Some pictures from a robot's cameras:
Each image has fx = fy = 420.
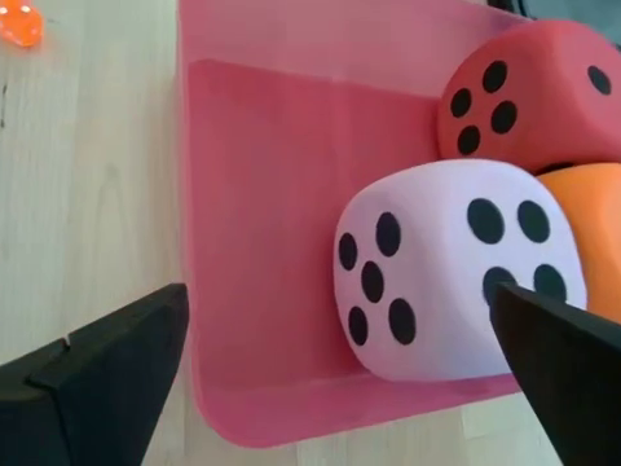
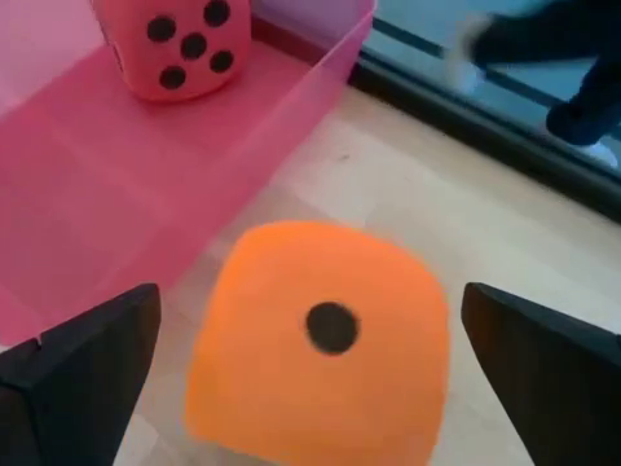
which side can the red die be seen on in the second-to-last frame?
Right
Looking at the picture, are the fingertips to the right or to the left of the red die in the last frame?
Right
